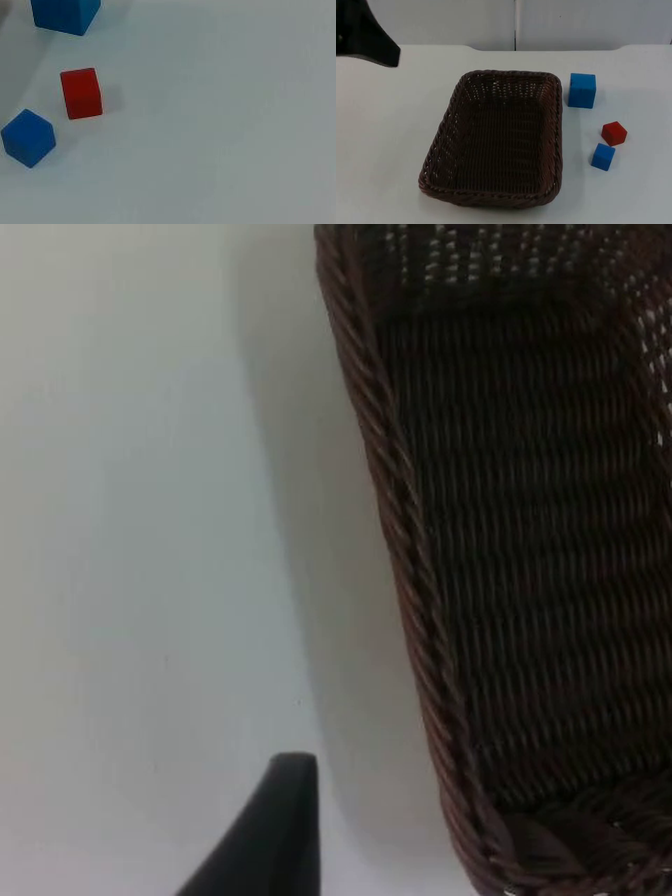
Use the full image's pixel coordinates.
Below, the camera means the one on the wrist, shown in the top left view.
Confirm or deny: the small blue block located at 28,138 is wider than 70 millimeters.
No
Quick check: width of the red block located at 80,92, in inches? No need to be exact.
~1 inch
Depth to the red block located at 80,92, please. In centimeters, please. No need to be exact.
~51 centimeters
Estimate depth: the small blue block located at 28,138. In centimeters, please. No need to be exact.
~48 centimeters
